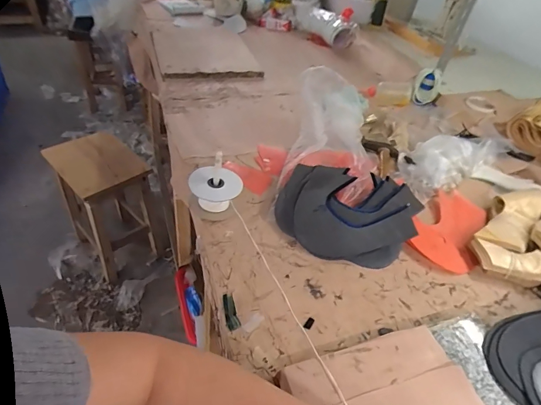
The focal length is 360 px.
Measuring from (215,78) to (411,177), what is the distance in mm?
603

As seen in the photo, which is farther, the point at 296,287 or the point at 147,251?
the point at 147,251

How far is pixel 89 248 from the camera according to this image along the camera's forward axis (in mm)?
1418

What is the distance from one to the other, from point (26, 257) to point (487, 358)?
153.1cm

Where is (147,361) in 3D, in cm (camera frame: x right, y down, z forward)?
(-12.1, 15.7, 35.8)

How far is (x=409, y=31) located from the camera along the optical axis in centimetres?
143.3

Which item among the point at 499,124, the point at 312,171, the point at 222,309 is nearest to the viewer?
the point at 222,309

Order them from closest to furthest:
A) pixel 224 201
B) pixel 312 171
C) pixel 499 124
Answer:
1. pixel 224 201
2. pixel 312 171
3. pixel 499 124

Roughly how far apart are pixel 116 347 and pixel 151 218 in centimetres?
113.0

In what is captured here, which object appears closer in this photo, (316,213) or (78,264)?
(316,213)

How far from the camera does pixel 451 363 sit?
0.462 metres

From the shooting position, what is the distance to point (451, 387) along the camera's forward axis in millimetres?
439

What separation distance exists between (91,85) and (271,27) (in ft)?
4.623

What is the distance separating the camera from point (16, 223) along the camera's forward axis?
1.489 m

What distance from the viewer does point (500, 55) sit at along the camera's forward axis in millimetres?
1319

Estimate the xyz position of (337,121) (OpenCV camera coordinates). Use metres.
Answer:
(0.144, -0.175, 0.780)

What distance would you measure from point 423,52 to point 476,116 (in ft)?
1.217

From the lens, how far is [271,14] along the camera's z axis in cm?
141.9

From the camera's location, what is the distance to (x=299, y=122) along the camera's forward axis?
35.09 inches

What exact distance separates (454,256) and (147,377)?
52.0cm

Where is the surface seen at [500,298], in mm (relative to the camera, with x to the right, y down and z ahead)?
(363, 152, 571)

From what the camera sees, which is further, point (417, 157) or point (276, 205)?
point (417, 157)

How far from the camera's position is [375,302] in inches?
21.36
